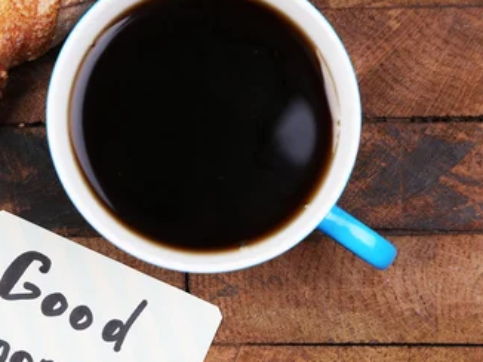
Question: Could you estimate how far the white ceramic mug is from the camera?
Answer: 32.1 cm.

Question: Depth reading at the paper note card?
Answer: 37.9 cm.

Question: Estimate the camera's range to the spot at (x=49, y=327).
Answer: 37.8 cm.

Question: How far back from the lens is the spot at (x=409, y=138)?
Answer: 37.3 cm.

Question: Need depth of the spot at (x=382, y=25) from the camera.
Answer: 37.0 cm.

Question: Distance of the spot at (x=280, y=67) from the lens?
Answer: 32.6 cm.

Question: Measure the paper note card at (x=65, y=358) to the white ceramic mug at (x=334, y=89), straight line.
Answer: 13.0 cm.

